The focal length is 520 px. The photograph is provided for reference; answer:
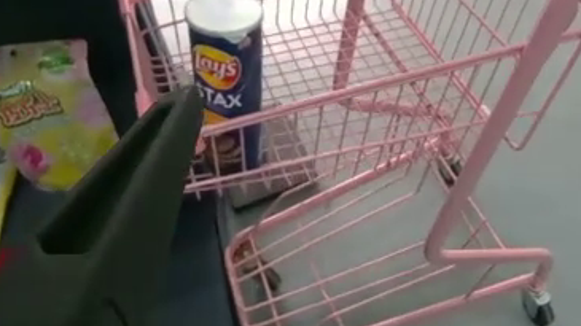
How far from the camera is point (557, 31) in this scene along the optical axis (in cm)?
46.7

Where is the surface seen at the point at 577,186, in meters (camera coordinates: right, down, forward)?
(0.756, 0.066, 1.309)

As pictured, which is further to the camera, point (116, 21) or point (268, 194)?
point (268, 194)

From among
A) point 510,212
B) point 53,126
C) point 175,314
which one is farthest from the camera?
point 510,212

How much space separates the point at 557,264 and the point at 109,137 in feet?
3.391

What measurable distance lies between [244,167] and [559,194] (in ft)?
3.430

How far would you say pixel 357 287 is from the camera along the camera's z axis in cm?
117.9

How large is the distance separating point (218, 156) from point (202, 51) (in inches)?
4.99

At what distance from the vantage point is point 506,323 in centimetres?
113.6

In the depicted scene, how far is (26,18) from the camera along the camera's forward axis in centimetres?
79.7

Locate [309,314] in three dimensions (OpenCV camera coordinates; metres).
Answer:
(0.043, 0.318, 1.138)

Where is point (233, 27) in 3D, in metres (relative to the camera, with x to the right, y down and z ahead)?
(-0.049, -0.116, 0.451)

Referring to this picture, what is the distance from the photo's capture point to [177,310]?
1.062 m

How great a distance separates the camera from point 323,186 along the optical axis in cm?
129.5

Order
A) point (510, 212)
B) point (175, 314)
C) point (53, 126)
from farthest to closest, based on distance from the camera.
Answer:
point (510, 212), point (175, 314), point (53, 126)

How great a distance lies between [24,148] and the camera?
70.2 centimetres

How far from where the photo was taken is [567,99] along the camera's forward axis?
58.04 inches

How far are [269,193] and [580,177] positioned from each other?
0.822 metres

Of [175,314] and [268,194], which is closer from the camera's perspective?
[175,314]

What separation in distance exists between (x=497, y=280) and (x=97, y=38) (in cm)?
94.1

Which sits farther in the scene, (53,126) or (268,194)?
(268,194)

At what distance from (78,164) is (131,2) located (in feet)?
0.726

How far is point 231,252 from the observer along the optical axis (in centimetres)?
112.0
